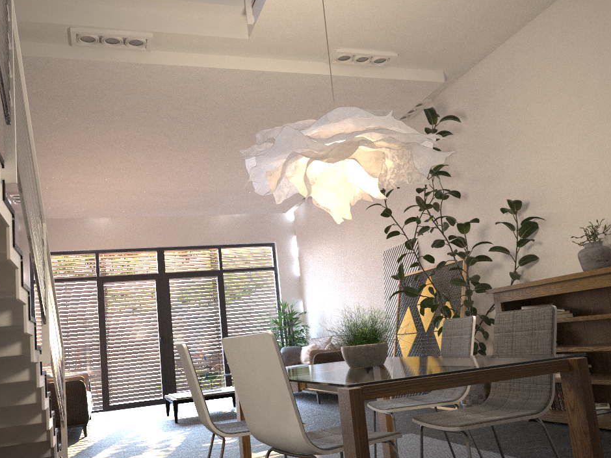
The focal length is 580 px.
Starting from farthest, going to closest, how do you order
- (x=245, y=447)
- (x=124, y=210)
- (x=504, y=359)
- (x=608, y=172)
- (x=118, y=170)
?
1. (x=124, y=210)
2. (x=118, y=170)
3. (x=608, y=172)
4. (x=245, y=447)
5. (x=504, y=359)

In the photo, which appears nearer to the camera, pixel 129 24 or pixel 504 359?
pixel 504 359

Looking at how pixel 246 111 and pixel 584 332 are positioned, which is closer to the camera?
pixel 584 332

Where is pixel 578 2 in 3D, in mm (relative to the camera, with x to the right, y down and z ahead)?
(2250, -1864, 4857)

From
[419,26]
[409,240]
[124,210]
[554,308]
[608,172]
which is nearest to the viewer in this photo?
[554,308]

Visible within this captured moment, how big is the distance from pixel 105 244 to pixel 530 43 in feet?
26.2

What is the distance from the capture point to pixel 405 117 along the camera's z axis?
735cm

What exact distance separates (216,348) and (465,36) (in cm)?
756

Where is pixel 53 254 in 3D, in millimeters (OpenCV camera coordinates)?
(-4539, 459, 10335)

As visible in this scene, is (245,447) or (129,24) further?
(129,24)

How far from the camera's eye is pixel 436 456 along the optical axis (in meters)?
3.86

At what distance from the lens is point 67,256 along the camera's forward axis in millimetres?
10465

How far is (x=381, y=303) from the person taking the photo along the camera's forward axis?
830 cm

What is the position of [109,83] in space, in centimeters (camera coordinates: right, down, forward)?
(-183, -136, 543)

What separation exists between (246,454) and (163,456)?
6.44ft

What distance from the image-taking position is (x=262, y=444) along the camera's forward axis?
504 centimetres

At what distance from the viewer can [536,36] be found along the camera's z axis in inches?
209

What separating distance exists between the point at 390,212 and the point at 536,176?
1569 mm

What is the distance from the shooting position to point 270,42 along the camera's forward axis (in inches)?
207

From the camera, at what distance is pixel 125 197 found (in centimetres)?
924

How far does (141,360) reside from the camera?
413 inches

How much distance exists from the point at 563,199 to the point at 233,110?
136 inches

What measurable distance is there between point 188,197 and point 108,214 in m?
1.63
